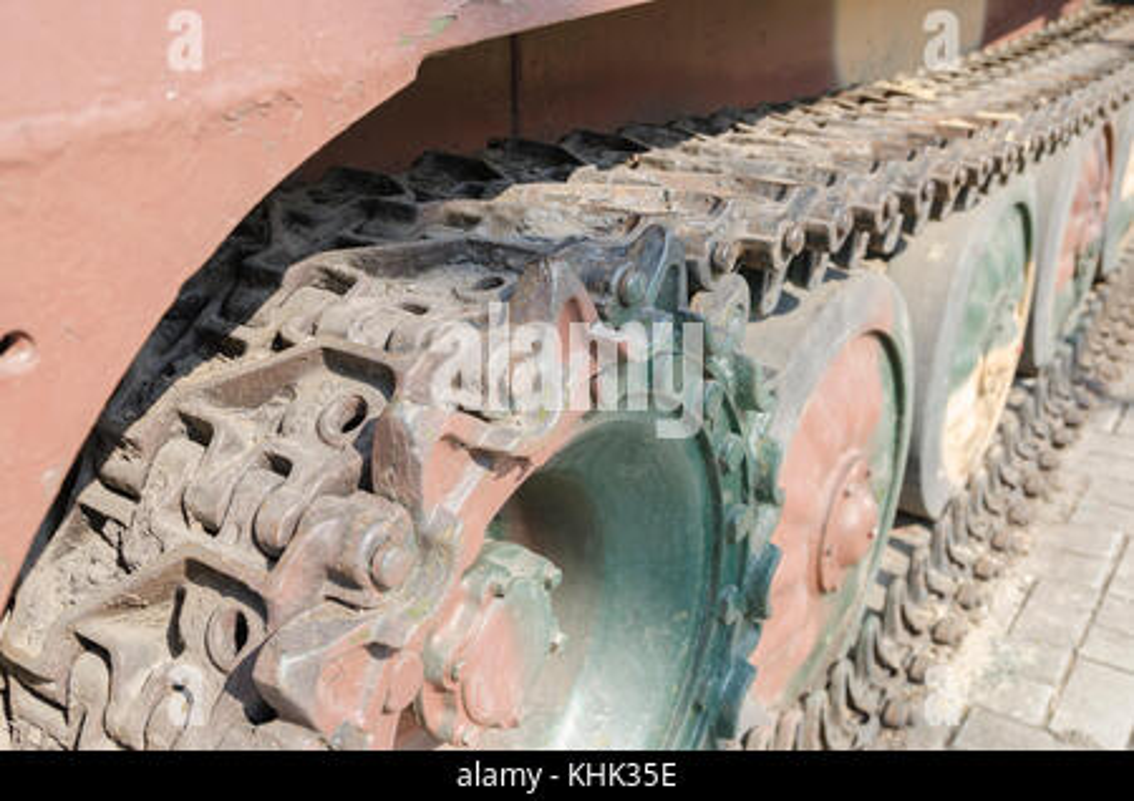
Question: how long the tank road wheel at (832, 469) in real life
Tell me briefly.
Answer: That's around 0.63 metres.

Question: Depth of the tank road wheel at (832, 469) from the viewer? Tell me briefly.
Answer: Somewhere near 2.52 metres.

